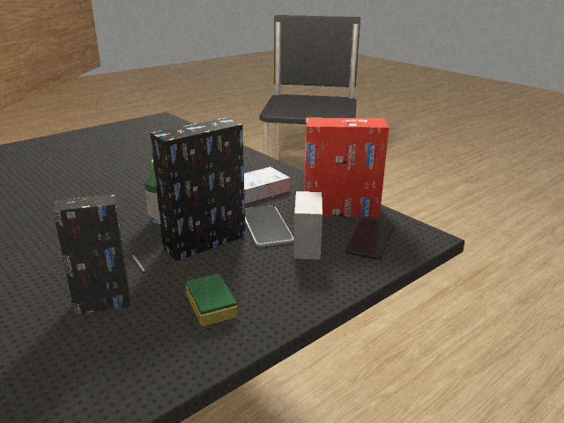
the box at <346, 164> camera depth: 107.4 cm
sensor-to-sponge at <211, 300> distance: 80.8 cm
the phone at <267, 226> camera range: 106.8 cm
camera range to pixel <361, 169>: 107.9 cm
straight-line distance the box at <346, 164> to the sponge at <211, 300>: 43.1 cm
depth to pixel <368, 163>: 107.2 cm
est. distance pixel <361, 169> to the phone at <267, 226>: 22.9 cm
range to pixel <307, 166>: 107.9 cm
